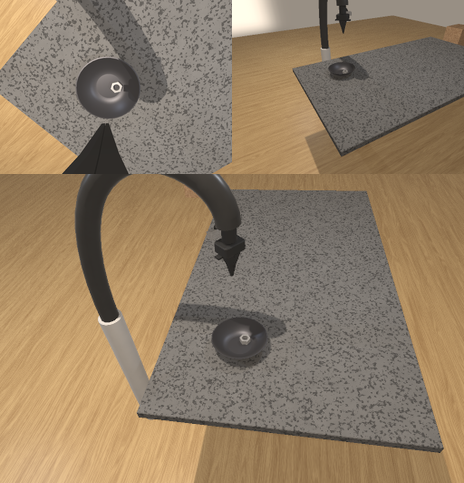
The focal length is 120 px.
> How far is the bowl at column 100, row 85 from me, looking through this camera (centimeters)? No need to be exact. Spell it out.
Thirty-seven centimetres.
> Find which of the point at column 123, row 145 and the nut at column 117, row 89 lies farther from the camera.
The point at column 123, row 145.
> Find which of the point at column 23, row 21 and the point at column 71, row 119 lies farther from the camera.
The point at column 23, row 21.
